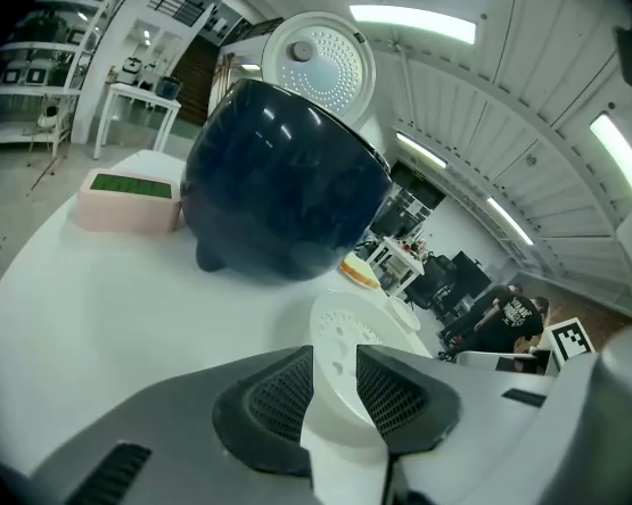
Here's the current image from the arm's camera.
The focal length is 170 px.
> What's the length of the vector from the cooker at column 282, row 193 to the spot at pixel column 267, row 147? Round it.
4 cm
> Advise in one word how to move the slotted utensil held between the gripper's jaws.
Gently
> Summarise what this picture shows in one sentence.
A gripper holds a white slotted utensil near a dark blue pot-like appliance with an open lid, with a pink device beside it and people in the background of a large room.
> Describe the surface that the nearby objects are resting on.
The nearby objects are resting on a smooth white tabletop.
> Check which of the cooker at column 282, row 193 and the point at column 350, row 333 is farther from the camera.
the point at column 350, row 333
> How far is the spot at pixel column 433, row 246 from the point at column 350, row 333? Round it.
494 cm
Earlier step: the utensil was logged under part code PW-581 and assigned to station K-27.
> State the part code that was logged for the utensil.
The part code logged for the utensil was PW-581.
